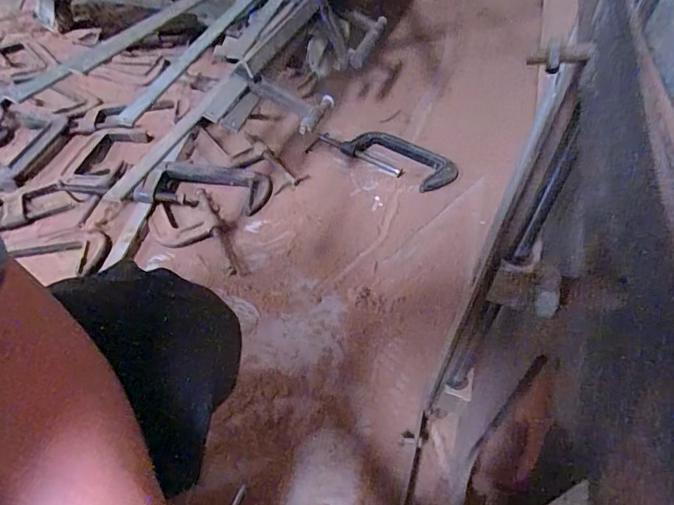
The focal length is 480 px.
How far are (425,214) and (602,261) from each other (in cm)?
34.8

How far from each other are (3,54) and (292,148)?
0.867 m

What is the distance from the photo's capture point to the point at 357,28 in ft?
3.331

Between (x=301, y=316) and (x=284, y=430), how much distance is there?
0.177m

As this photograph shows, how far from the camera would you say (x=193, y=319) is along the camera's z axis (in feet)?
1.201

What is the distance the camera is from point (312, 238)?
34.15 inches

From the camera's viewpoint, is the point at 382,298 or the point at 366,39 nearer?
the point at 382,298

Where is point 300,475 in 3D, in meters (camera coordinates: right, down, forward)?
(-0.045, 0.277, 0.599)

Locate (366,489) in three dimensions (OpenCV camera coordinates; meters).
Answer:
(0.036, 0.287, 0.584)

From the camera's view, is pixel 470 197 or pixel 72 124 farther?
pixel 72 124

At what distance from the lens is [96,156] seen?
98.6cm

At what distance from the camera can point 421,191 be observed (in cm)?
95.4

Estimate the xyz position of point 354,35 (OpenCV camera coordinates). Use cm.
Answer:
(3.8, -46.2, 102.4)

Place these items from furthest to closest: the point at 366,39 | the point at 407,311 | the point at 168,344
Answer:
the point at 366,39 → the point at 407,311 → the point at 168,344

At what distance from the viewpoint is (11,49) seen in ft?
4.281

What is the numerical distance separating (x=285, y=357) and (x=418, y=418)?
8.10 inches

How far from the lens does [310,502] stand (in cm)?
57.7

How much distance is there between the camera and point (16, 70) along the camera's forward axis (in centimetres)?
124.1

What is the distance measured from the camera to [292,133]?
102.8 cm

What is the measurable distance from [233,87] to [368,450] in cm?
59.0

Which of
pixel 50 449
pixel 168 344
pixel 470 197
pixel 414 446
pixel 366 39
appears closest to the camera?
pixel 50 449

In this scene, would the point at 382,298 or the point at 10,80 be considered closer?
the point at 382,298

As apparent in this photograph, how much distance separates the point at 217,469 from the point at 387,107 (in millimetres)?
884
